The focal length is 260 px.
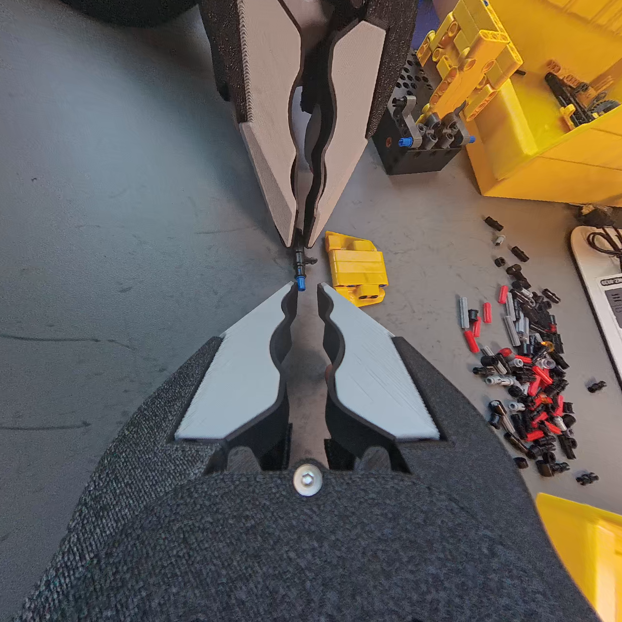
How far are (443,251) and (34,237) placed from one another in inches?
9.89

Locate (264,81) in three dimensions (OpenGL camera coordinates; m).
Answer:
(-0.020, 0.097, -0.111)

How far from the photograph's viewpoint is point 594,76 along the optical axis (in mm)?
340

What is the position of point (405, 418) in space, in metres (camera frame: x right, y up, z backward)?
(0.025, -0.028, -0.068)

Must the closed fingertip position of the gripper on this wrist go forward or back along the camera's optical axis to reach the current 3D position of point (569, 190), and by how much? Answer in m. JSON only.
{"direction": "forward", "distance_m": 0.090}

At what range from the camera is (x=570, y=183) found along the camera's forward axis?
0.230 m

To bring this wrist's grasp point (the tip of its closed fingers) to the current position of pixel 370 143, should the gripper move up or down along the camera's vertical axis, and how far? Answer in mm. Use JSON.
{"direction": "up", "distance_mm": 121}

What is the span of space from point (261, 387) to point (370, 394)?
31 mm

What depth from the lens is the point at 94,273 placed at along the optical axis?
0.130 m

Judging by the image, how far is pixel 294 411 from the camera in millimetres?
142

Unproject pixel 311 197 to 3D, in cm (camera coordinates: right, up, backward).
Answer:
(0.0, 6.4, -14.6)

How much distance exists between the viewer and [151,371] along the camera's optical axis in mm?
127

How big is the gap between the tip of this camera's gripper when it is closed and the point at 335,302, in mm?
40

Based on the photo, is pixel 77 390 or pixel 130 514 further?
pixel 77 390

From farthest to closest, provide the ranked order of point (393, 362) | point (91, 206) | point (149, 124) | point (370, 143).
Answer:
point (370, 143) → point (149, 124) → point (91, 206) → point (393, 362)

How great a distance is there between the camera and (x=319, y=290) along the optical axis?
0.448 ft

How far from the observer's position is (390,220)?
0.198m

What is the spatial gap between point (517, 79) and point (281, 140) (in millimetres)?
368

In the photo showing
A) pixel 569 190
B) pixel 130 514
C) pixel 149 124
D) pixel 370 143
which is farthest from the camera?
pixel 569 190

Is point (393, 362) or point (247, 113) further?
point (247, 113)

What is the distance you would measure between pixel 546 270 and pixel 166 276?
12.13 inches

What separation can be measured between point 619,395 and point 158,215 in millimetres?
380

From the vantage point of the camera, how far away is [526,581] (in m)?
0.040

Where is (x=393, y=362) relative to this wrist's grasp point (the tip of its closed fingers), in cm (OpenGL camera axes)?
(2.7, -3.1, 6.8)

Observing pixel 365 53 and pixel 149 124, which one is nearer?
pixel 365 53

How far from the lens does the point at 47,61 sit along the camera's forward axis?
15.0 cm

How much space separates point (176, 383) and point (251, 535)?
0.154ft
